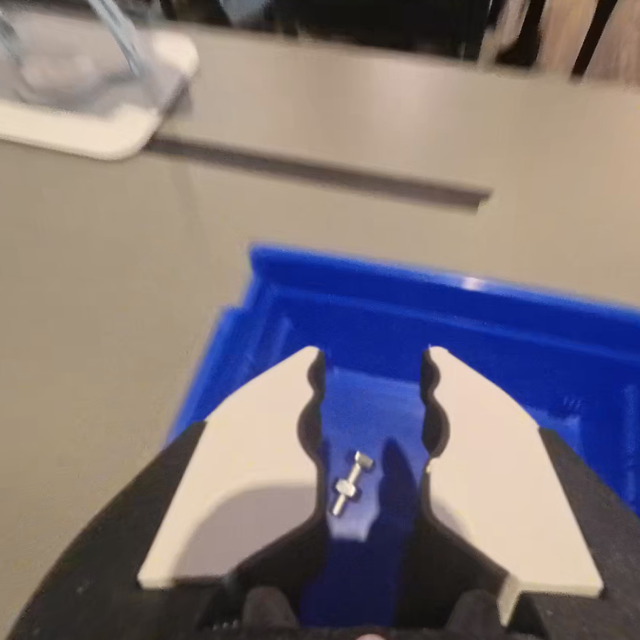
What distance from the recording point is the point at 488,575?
0.055 meters

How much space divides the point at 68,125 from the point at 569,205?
17.66 inches

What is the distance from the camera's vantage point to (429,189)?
35.3cm

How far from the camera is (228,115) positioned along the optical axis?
429mm

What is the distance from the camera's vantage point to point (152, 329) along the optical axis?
31.7 centimetres

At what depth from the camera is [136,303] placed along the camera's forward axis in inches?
13.03

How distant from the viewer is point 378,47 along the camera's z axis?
1.123 meters

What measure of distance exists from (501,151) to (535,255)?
11.2 cm

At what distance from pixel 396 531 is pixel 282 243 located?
9.12 inches

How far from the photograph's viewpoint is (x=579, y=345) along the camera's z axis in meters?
0.185

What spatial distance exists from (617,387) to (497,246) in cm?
15.0

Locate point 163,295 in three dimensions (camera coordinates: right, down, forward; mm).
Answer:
(-114, -13, 332)

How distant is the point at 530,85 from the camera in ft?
1.325

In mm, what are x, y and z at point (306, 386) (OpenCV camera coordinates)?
(-3, 18, 105)

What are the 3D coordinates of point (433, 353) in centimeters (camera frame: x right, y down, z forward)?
(3.4, 1.1, 11.7)

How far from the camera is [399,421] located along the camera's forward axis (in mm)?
253
